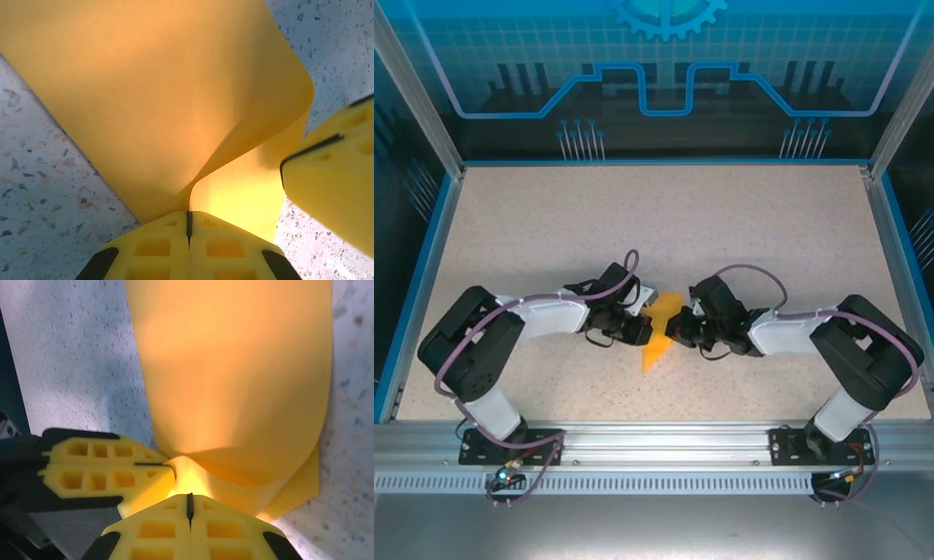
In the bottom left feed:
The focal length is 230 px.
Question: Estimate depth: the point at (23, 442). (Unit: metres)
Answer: The camera is 0.113 m from the point at (23, 442).

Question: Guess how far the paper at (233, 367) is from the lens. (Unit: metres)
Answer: Its depth is about 0.091 m.

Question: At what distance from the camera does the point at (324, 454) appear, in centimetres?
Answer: Looks like 7.3 cm.

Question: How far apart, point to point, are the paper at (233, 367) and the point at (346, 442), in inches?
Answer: Just about 1.8 in.

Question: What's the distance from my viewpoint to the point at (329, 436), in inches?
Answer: About 2.8 in from the camera.

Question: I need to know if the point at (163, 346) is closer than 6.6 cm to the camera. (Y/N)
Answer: N

